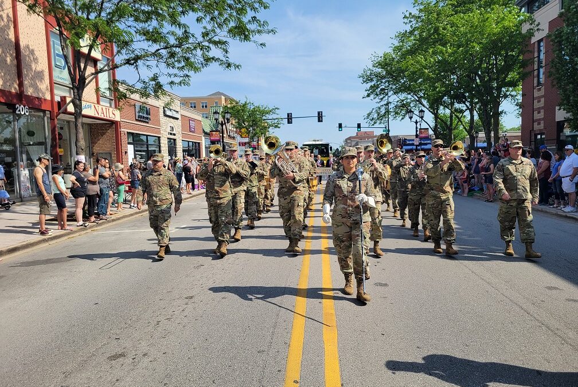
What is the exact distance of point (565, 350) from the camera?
12.7ft

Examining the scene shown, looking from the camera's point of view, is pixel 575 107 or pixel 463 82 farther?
pixel 463 82

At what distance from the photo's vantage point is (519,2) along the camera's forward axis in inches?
1201

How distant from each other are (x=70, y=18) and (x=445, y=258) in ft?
40.2

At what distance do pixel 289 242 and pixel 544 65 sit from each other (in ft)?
81.0

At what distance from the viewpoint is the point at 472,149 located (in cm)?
2802

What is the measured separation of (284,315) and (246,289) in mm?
1129

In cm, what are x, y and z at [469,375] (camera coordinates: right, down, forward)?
(147, 148, 348)

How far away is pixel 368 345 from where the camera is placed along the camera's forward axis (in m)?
4.05

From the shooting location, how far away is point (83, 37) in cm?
1225

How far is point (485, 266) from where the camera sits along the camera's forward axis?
684 cm

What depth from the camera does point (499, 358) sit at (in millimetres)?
3754

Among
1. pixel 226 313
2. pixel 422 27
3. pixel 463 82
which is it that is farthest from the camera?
pixel 422 27

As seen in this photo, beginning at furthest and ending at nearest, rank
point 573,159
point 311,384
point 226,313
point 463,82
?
point 463,82
point 573,159
point 226,313
point 311,384

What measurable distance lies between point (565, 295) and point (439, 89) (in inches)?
858

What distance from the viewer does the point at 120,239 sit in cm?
1020

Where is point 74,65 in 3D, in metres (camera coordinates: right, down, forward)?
(-6.98, -4.16, 13.94)

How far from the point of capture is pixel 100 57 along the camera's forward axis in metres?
22.5

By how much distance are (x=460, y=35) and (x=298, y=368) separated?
23.2 m

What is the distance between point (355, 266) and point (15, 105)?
16.8m

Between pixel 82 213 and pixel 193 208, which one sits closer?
pixel 82 213

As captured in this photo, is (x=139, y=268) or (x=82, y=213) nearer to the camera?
(x=139, y=268)

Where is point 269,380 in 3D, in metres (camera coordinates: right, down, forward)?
(-0.15, 1.50, 3.43)
